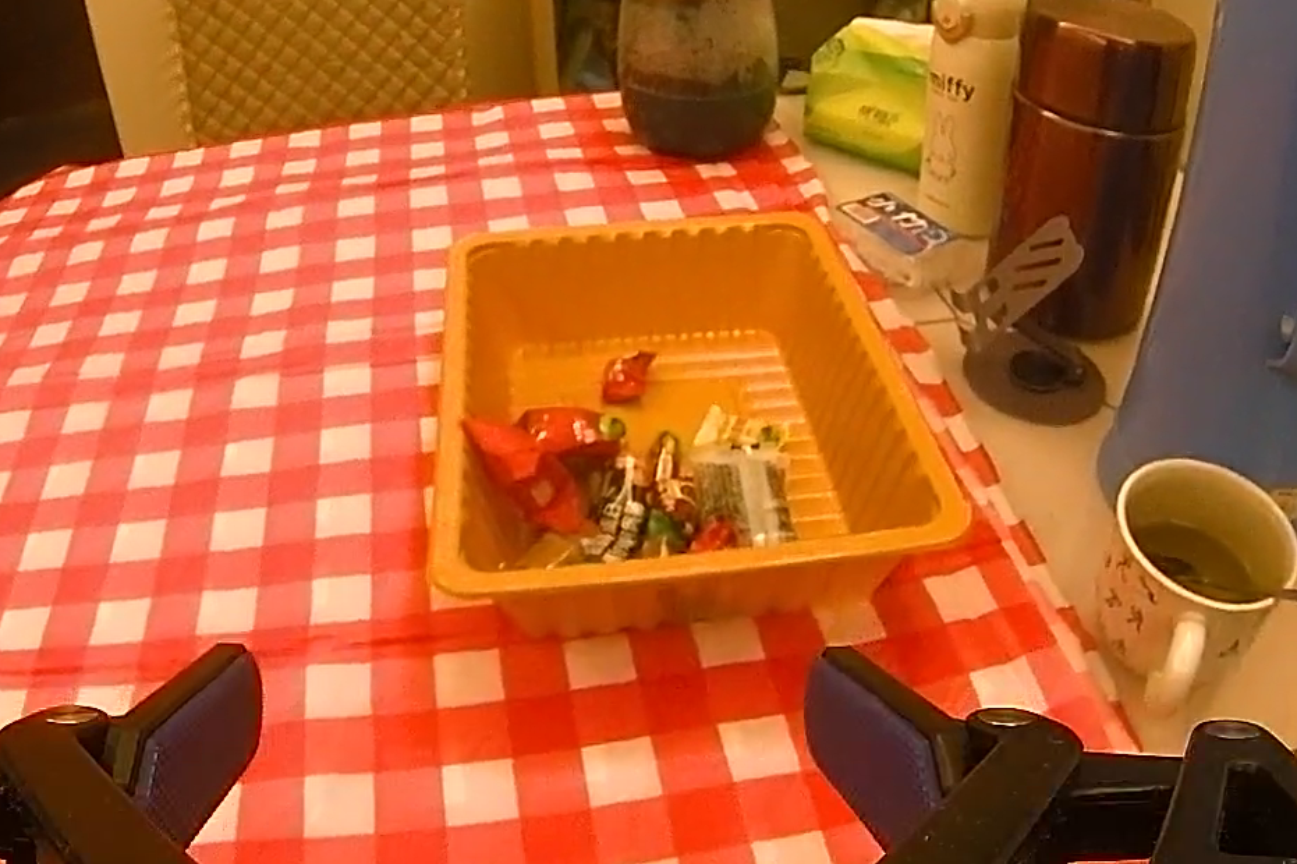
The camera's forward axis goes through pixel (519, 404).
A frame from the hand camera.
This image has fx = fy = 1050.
Operator: Estimate the offset from the camera to the red snack packet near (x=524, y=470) in cm, expressed along x right, y down, z forward.
Robot: [-0.3, 2.5, 43.5]
